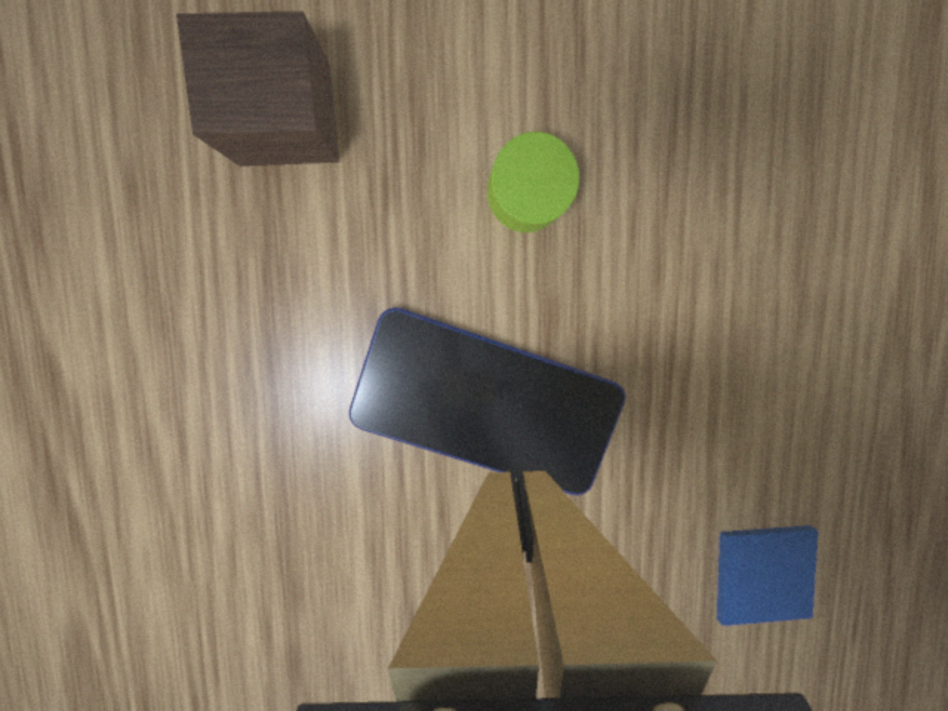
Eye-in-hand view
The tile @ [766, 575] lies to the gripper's right.
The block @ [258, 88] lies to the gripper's left.
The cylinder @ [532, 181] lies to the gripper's right.
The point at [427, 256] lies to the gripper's left.
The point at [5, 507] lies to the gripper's left.
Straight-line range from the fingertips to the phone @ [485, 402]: 0.10 m.
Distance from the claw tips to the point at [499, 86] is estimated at 0.20 m.
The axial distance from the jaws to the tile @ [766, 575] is 0.06 m.
